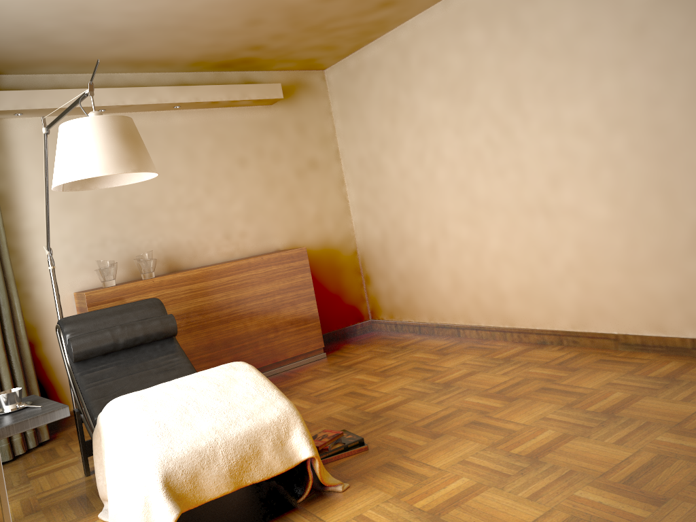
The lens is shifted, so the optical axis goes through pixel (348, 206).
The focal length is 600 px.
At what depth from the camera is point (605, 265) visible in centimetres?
354

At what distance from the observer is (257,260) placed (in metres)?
4.57

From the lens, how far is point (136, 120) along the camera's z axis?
463cm

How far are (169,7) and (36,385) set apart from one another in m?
2.51

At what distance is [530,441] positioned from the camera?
8.21 ft

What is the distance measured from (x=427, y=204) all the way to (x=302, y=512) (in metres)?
2.86

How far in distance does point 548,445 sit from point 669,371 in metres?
1.01

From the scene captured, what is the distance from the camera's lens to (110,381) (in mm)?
3090

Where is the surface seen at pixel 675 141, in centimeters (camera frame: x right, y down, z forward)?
(170, -34, 311)

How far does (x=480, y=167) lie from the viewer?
4.23 m

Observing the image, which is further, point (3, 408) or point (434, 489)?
point (3, 408)

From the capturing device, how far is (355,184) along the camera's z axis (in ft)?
18.0

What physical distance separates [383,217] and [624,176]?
7.42 feet

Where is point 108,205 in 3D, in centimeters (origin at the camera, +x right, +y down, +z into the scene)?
(-177, -1, 444)

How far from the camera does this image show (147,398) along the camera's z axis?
7.76 ft

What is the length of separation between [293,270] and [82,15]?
2.33 m

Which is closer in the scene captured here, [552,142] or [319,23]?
[552,142]

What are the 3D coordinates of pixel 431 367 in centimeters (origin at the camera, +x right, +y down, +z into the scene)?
(55, 105, 392)

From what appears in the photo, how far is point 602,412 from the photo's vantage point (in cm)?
266

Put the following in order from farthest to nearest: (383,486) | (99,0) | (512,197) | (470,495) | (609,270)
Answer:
(512,197) → (609,270) → (99,0) → (383,486) → (470,495)

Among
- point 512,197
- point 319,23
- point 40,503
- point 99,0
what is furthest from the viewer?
point 319,23

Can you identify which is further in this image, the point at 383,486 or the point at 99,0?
the point at 99,0

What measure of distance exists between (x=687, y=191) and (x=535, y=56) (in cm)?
121
